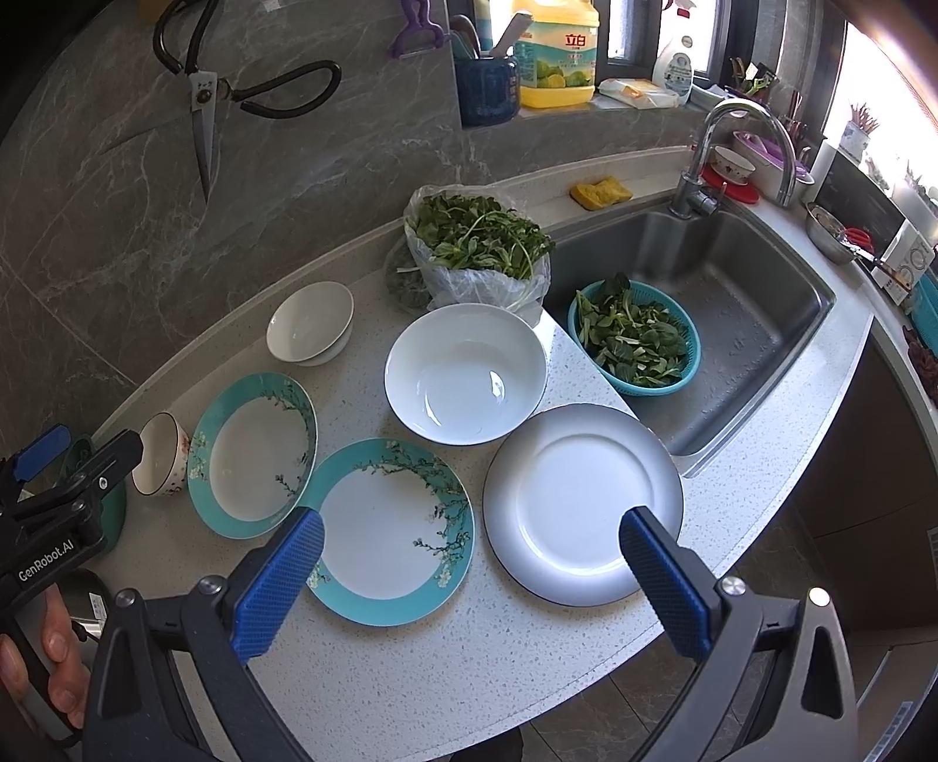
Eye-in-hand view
**In a left-to-right mirrored copy of this picture, which half holds the small white bowl near (314, 318): left or right? Answer in JSON.**
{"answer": "right"}

**If the photo were flipped vertically, which side would the teal-rimmed floral plate near (252, 456) be on, right or left? Answer in JSON.**
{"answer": "left"}

**Pulling the teal-rimmed floral plate near (252, 456) to centre it in the picture: is the leading edge its right or left side? Answer in JSON.**
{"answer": "right"}

**If you faced the camera, which of your ears, right or left, would be farther from the small white bowl near (314, 318)? Answer in JSON.**
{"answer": "left"}

